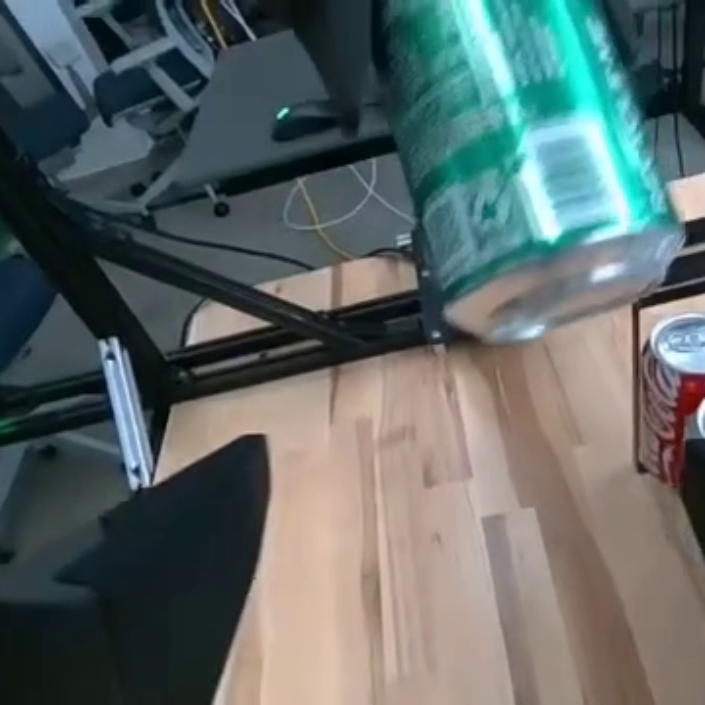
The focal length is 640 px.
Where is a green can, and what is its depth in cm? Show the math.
Pixel: (543, 206)
Edges: (408, 183), (642, 115)
Apparent size = √((642 − 408)² + (183 − 115)²) = 244 px
Actual size ≈ 5.8 cm
Depth = focal length × actual size ÷ apparent size = 640 × 5.8 ÷ 244 = 15.2 cm
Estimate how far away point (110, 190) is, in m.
3.007
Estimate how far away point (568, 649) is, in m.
0.437
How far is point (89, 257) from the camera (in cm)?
57.5
